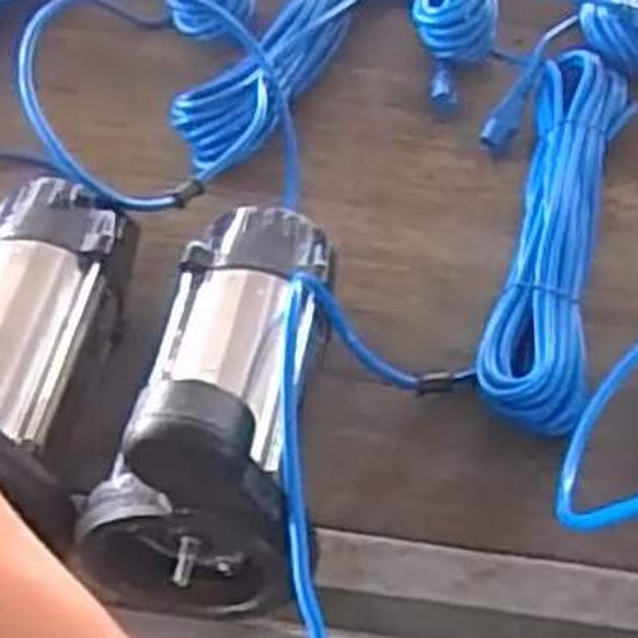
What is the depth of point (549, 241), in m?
0.755
